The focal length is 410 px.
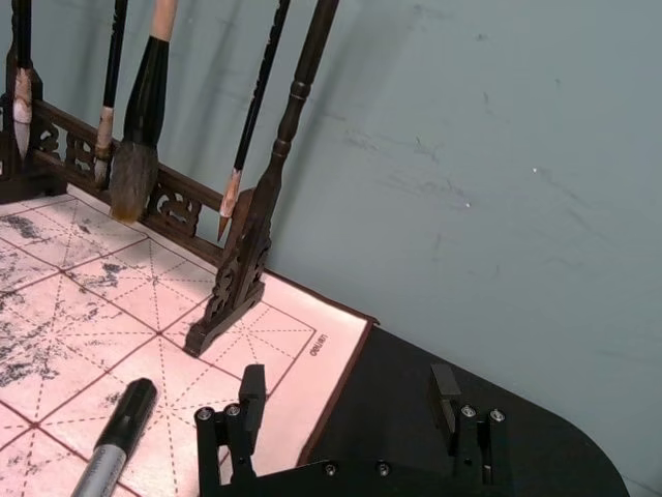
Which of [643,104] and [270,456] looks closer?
[270,456]

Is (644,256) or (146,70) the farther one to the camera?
(644,256)

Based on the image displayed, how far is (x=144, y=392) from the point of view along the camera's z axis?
243mm

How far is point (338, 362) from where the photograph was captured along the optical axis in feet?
1.149

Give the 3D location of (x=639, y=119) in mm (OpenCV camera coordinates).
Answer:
(245, -102, 318)

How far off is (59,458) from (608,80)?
44.7cm

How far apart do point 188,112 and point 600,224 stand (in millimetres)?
402

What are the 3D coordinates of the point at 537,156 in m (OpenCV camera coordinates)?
(0.178, -0.078, 0.346)

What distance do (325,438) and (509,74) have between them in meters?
0.316

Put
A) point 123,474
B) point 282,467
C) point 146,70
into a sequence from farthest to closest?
point 146,70 → point 282,467 → point 123,474

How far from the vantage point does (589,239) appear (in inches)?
14.03

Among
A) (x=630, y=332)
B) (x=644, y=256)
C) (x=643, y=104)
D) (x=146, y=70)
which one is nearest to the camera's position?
(x=146, y=70)

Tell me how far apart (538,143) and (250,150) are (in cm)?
26.6

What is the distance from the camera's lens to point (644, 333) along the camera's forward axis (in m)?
0.370

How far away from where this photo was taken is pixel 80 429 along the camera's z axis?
0.755ft

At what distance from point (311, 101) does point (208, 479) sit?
335 mm

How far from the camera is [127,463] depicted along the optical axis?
8.81 inches

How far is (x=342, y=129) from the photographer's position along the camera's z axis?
0.381 metres

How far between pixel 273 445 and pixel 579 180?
0.320 metres

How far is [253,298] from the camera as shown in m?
0.364

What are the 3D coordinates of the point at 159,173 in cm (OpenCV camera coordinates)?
(-13.3, -5.9, 31.9)

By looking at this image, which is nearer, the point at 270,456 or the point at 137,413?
the point at 137,413

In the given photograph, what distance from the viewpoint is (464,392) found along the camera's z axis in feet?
1.221
